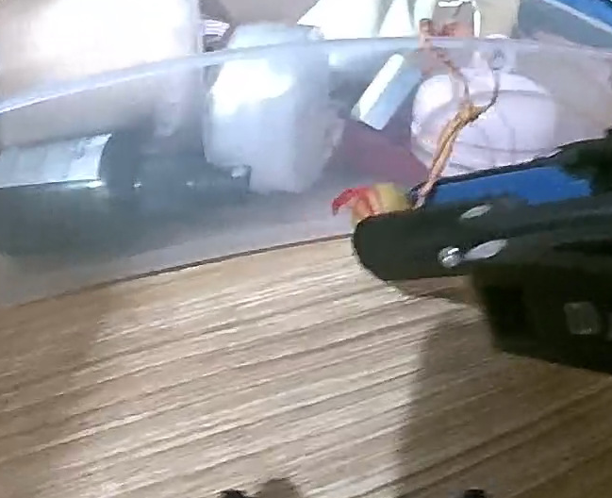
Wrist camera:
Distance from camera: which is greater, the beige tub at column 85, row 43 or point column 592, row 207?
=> The beige tub at column 85, row 43 is more distant.
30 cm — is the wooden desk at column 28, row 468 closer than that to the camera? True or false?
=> true
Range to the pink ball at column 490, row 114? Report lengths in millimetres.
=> 188 mm, roughly.
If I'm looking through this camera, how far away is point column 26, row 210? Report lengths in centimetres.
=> Somewhere near 16.2 cm.
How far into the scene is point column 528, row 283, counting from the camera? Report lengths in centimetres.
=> Around 8.1 cm.
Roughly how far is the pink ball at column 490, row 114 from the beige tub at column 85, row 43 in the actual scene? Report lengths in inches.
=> 5.2 in or so.
